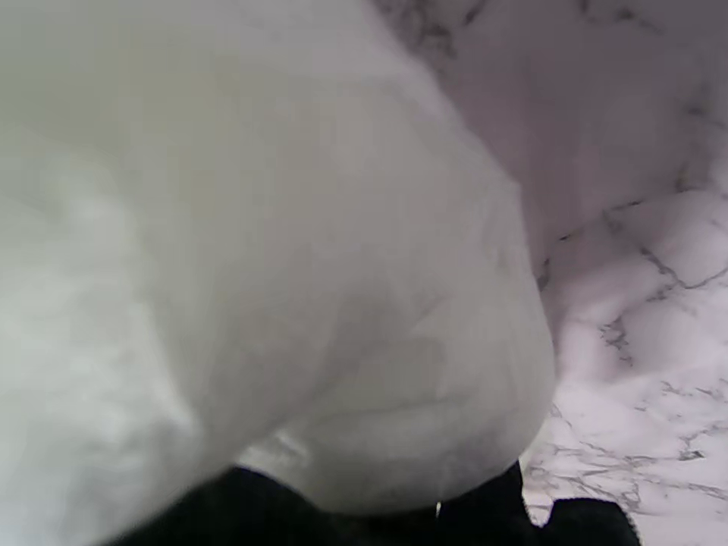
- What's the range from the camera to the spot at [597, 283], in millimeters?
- I'd say 139 millimeters.
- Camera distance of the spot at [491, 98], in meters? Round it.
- About 0.11 meters from the camera.
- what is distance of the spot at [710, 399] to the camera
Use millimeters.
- About 165 millimeters.
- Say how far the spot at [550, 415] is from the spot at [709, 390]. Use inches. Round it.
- Estimated: 3 inches.
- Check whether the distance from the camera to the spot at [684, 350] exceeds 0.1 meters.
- yes
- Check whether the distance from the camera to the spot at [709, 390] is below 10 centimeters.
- no
